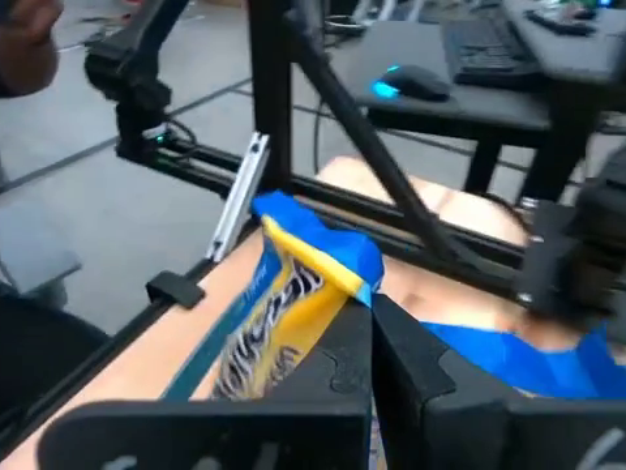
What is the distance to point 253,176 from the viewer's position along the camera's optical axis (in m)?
0.435

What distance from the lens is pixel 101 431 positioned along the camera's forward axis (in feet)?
0.116

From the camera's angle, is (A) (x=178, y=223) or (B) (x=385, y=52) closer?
(B) (x=385, y=52)

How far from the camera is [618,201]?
13.37 inches

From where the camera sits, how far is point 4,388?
487 mm

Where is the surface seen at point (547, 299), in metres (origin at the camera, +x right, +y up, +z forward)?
(0.237, -0.065, 0.415)

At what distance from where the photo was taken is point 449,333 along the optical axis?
40.0 centimetres

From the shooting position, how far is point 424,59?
0.952 metres

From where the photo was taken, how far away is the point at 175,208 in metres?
1.645

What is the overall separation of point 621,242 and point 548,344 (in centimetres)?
11.7

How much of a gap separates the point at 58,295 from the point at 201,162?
314 millimetres

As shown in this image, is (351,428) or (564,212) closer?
(351,428)

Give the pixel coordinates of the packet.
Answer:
(290, 294)

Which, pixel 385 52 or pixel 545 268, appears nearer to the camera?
pixel 545 268

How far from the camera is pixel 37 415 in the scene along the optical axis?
13.20 inches

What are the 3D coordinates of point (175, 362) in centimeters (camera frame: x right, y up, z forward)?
(-12.1, -11.3, 37.9)

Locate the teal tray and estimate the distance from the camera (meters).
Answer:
[531, 359], 0.376 meters

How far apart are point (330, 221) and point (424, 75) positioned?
45.3cm

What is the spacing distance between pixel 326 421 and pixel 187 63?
3.024m
